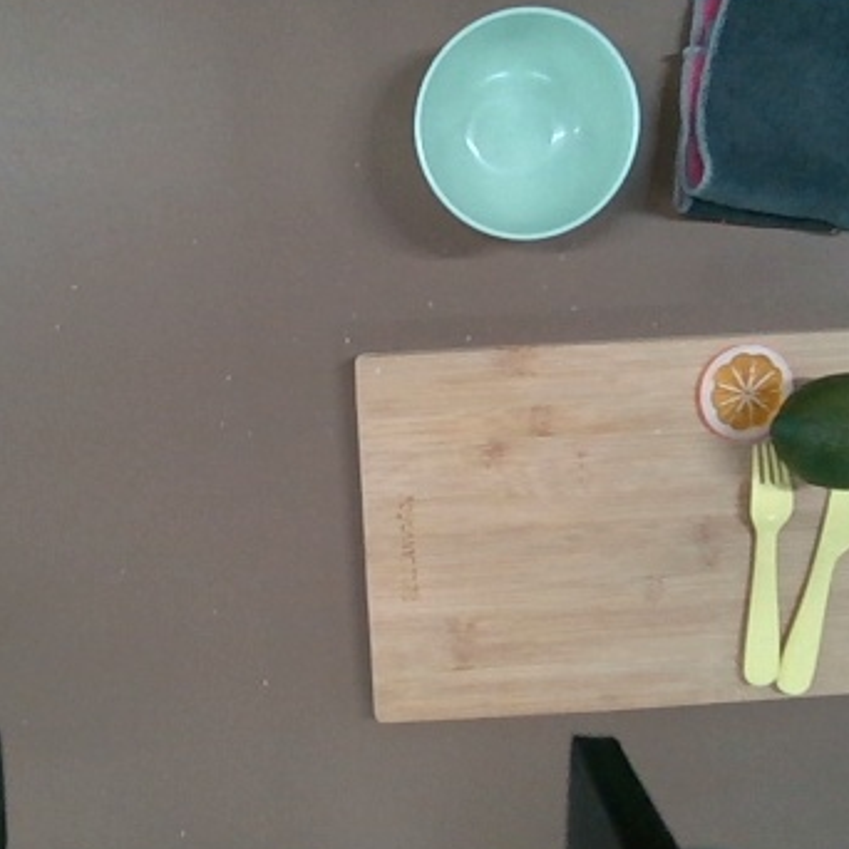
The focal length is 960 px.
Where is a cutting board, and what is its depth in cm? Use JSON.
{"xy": [559, 510], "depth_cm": 59.2}
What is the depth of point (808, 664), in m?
0.61
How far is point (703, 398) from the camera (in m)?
0.57
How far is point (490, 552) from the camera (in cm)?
59.7
